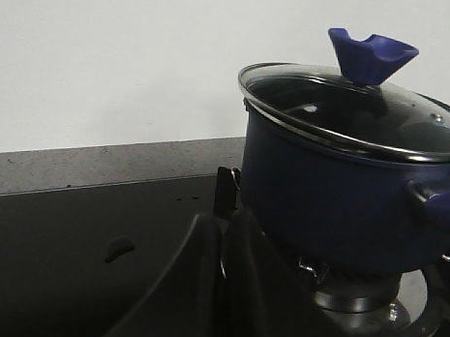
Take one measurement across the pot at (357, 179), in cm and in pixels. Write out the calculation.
Real size ≈ 15.8 cm
Edge pixels: (386, 37), (388, 273)
Size in the image = √((388 − 386)² + (273 − 37)²) = 236 px
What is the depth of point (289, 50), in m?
0.607
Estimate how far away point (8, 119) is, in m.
0.509
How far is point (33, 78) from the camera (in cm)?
50.2
